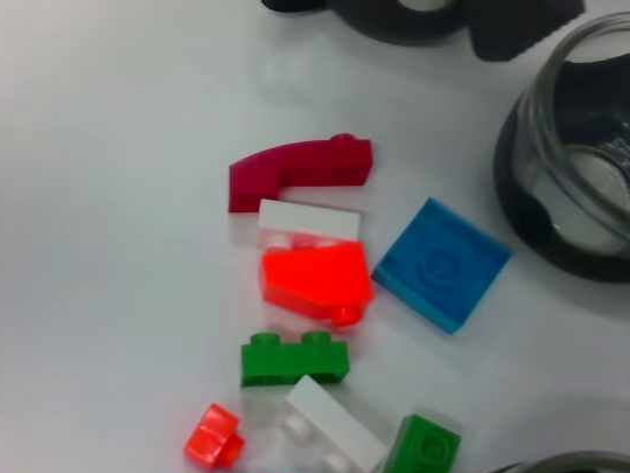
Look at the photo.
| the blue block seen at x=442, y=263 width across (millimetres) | 31 |
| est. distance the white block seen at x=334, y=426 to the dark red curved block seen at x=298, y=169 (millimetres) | 83 |
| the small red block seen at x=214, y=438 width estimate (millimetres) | 14 |
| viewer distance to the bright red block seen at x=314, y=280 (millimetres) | 213 |
